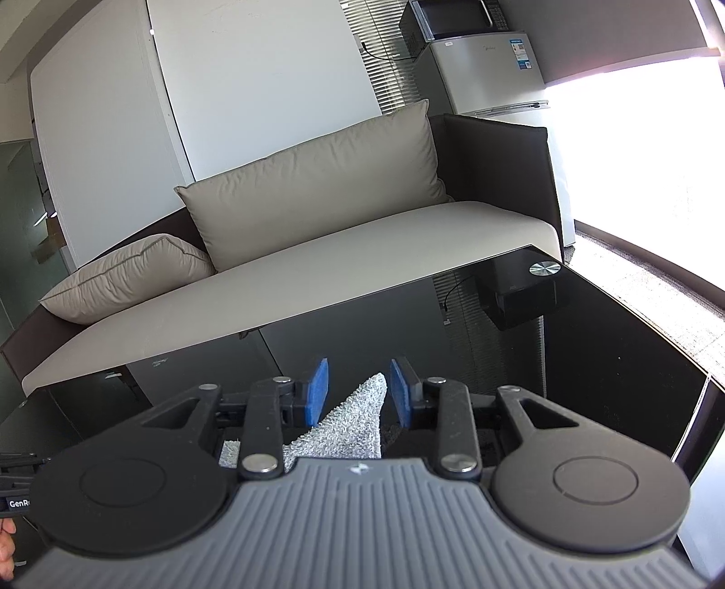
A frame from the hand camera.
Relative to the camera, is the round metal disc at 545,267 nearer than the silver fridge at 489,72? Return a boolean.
true
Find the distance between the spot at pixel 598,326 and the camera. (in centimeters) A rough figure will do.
23 cm
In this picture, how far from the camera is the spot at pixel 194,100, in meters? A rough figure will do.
1.27 m
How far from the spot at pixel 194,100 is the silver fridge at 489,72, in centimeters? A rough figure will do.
132 cm
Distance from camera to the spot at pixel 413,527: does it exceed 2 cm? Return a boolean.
true
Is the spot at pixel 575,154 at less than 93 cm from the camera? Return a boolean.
false
